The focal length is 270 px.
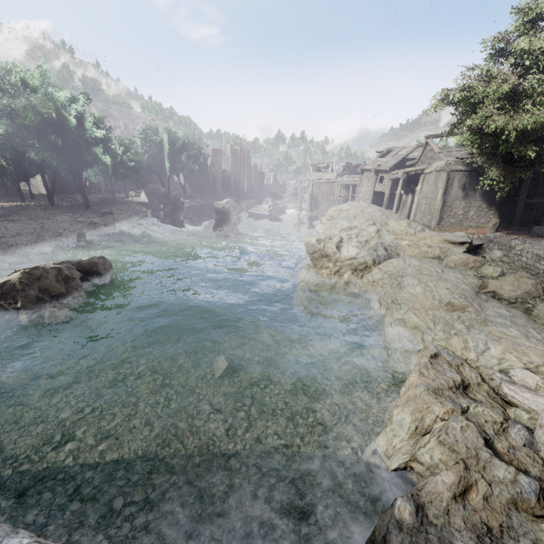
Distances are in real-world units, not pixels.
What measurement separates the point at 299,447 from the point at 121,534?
338 cm

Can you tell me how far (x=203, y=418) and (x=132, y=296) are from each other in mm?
9289

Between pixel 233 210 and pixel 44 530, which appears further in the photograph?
pixel 233 210

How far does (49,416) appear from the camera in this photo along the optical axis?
670 cm

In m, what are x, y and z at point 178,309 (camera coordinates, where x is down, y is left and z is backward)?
(1.72, 4.23, -12.37)

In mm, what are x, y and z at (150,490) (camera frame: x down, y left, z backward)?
(4027, 2228, -5004)

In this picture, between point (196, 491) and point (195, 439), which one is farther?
point (195, 439)

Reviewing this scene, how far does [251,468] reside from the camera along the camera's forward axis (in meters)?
5.40

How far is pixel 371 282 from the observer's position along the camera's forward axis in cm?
1251

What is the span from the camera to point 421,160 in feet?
96.4

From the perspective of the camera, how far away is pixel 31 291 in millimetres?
9266

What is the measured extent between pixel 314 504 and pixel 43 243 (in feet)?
70.3

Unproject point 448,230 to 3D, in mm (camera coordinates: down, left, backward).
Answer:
(-3320, -14205, -21906)

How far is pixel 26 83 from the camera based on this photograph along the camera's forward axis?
79.6 ft

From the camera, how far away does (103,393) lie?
24.3 ft

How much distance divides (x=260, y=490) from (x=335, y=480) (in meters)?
1.42

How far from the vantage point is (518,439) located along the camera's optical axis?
488cm

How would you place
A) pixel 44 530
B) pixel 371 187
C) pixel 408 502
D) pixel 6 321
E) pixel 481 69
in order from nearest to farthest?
pixel 408 502
pixel 44 530
pixel 6 321
pixel 481 69
pixel 371 187

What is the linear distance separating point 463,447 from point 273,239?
88.8ft

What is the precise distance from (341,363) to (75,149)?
31.6 m

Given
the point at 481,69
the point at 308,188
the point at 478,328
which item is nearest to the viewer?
the point at 478,328

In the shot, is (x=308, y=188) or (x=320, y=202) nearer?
(x=320, y=202)

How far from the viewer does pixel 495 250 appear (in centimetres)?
1355
